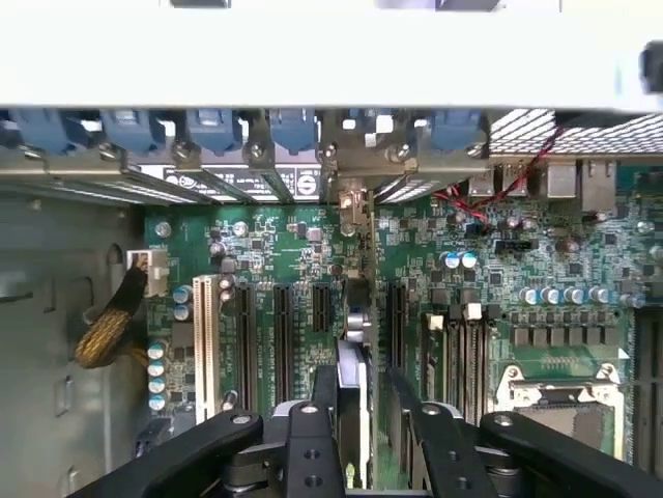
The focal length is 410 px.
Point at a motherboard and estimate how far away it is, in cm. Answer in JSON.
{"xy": [508, 308], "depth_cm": 22.8}
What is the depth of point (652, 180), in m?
0.23
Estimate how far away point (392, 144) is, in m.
0.12
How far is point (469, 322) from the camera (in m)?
0.22
